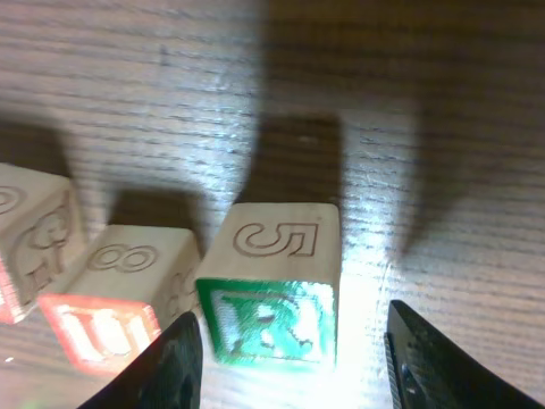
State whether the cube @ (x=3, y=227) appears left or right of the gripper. Left
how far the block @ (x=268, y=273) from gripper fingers 28 mm
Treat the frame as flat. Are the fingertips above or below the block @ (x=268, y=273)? Below
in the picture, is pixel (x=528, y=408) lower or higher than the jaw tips Lower
